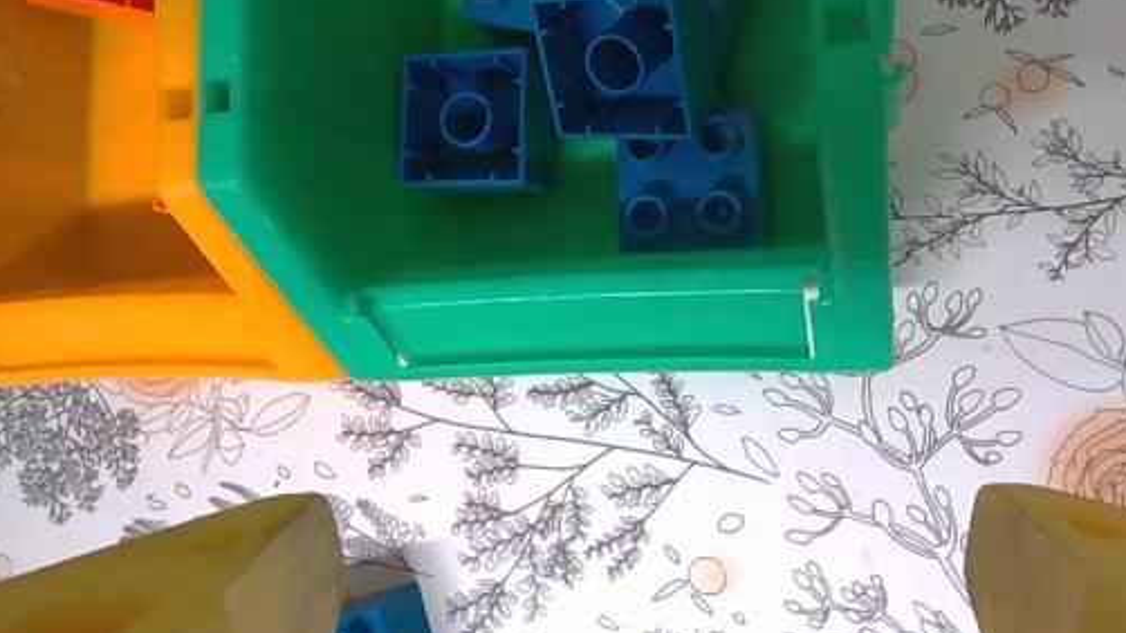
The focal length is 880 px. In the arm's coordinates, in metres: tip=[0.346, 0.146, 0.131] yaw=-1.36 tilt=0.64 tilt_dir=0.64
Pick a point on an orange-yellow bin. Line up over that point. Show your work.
Orange-yellow bin: at (45, 270)
Going straight down, the gripper lands at: (797, 413)
Offset right in the picture ≈ -0.207 m
Offset up in the picture ≈ 0.038 m
Picture right, in the arm's axes = (cos(yaw), sin(yaw)) = (cos(-1.36), sin(-1.36)) = (0.209, -0.978)
Picture up, in the arm's axes = (-sin(yaw), cos(yaw)) = (0.978, 0.209)
Move = offset right × picture right + offset up × picture up = -0.207 × (0.209, -0.978) + 0.038 × (0.978, 0.209) = (-0.006, 0.210) m
Goal = tip + move = (0.346, 0.146) + (-0.006, 0.210) = (0.340, 0.356) m
Length of the move = √((-0.006)² + 0.210²) = 0.210 m
Lined up to begin with (within 0.02 m)? 0.210 ≥ 0.02, so no
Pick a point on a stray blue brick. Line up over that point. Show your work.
Stray blue brick: at (689, 196)
Going straight down, the gripper lands at: (797, 413)
Offset right in the picture ≈ -0.018 m
Offset up in the picture ≈ 0.048 m
Picture right, in the arm's axes = (cos(yaw), sin(yaw)) = (cos(-1.36), sin(-1.36)) = (0.209, -0.978)
Picture up, in the arm's axes = (-sin(yaw), cos(yaw)) = (0.978, 0.209)
Move = offset right × picture right + offset up × picture up = -0.018 × (0.209, -0.978) + 0.048 × (0.978, 0.209) = (0.043, 0.028) m
Goal = tip + move = (0.346, 0.146) + (0.043, 0.028) = (0.389, 0.174) m
Length of the move = √(0.043² + 0.028²) = 0.051 m
Lined up to begin with (within 0.02 m)? 0.051 ≥ 0.02, so no
